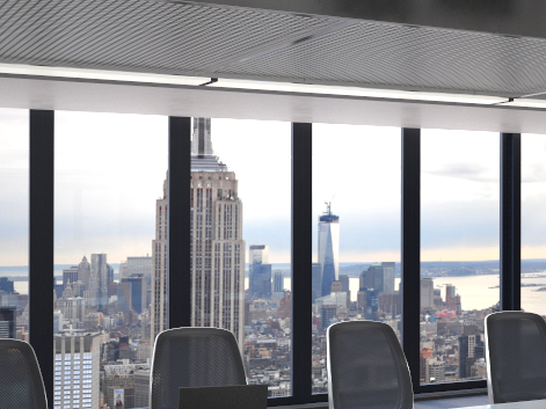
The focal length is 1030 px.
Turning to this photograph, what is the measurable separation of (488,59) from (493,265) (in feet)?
21.0

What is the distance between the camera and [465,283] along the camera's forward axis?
390 inches

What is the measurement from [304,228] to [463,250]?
5.71 ft

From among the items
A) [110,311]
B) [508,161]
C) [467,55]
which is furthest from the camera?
[508,161]

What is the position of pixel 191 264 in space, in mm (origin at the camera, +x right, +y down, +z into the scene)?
(-684, 511, 8731)

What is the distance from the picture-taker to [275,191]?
9069 mm

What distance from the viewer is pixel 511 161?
33.1ft

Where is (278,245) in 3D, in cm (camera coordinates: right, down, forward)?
(5, 36, 908)

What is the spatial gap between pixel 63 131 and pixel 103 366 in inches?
76.0

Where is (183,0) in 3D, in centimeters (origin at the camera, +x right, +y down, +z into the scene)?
(-24, -55, 280)

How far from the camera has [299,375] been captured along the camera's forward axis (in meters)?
9.13

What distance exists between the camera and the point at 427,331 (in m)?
9.71

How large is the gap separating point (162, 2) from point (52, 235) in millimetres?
5567

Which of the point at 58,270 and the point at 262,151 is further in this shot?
the point at 262,151

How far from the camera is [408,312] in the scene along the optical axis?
31.5 feet

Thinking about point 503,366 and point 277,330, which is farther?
point 277,330

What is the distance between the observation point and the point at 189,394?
4.12 meters

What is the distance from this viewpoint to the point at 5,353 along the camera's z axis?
4.60 meters

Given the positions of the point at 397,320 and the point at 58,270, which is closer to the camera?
the point at 58,270

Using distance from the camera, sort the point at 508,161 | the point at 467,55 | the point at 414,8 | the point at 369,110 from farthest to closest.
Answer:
1. the point at 508,161
2. the point at 369,110
3. the point at 467,55
4. the point at 414,8

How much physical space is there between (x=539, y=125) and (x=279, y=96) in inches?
122

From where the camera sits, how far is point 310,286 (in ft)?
30.1

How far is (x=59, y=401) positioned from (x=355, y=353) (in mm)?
3731
